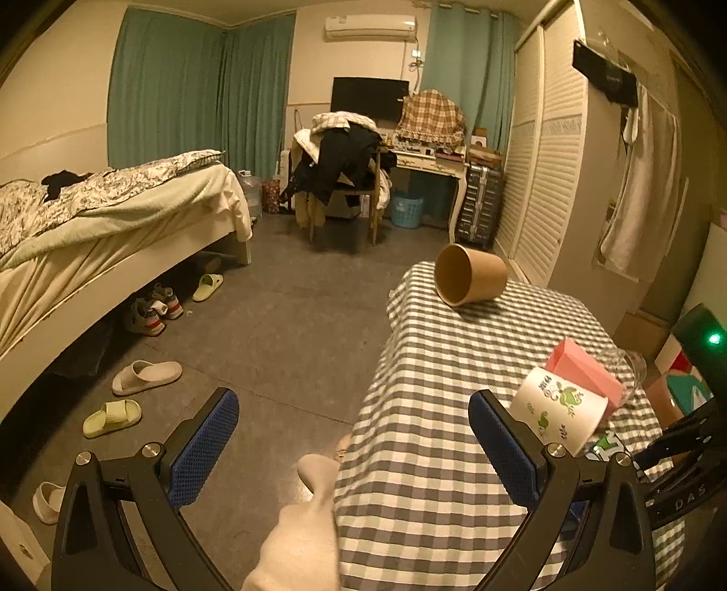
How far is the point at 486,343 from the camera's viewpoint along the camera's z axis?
12.53 inches

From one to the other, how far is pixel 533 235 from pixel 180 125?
3341 mm

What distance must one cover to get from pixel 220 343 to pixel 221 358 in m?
0.096

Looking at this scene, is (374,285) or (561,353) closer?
(561,353)

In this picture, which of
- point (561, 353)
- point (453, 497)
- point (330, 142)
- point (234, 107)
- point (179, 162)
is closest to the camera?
point (453, 497)

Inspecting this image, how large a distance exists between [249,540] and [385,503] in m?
0.563

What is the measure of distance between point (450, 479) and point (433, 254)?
6.442 feet

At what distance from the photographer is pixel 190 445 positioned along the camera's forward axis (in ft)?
0.220

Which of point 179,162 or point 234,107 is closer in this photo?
point 179,162

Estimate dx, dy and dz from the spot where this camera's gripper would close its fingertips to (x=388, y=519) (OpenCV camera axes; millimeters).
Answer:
(24, 104, 17)

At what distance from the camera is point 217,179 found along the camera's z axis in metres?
1.071

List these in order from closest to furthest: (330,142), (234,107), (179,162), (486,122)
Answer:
(179,162)
(330,142)
(486,122)
(234,107)

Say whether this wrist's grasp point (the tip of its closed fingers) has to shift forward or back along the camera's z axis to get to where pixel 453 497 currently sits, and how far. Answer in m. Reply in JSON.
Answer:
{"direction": "forward", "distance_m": 0.030}

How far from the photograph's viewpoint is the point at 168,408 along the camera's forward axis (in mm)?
721

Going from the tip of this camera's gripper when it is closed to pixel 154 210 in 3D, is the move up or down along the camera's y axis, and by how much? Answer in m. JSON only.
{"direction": "up", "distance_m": 0.407}

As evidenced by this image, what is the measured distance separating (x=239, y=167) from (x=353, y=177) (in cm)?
219.5

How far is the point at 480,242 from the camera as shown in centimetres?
217.7

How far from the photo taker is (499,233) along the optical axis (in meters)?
2.119

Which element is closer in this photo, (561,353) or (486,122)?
(561,353)

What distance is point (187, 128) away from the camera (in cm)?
214.7

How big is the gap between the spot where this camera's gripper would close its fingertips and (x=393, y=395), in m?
0.133

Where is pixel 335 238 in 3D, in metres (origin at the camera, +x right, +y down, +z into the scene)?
(-0.130, -0.548, 2.051)

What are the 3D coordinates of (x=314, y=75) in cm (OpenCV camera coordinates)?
(-39.0, -241.1, 208.0)

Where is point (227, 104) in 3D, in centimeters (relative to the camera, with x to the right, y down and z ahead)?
(-150.6, -249.1, 243.8)

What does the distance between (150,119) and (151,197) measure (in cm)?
199.7

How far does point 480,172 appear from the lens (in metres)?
1.850

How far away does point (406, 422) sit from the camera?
0.720ft
